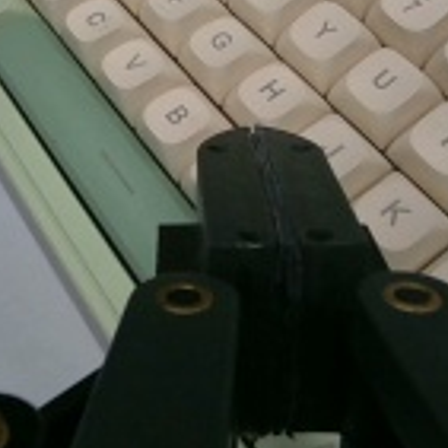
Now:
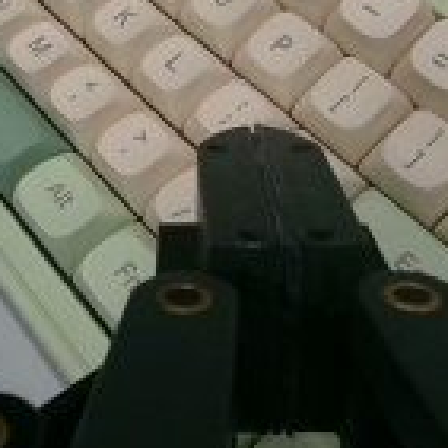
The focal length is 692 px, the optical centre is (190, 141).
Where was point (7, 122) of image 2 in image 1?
hidden
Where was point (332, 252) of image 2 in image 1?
on the gripper
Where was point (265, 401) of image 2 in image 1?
on the gripper
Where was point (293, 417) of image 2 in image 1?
on the gripper
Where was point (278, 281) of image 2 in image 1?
on the gripper
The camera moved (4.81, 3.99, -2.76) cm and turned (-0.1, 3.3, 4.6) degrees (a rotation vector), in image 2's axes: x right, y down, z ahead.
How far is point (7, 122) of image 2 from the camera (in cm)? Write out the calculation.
Match in image 1: hidden, so can't triangulate
Depth ≈ 15.5 cm
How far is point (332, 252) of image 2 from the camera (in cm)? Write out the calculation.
Match in image 1: it moves with the camera, so can't triangulate
Depth ≈ 7.6 cm
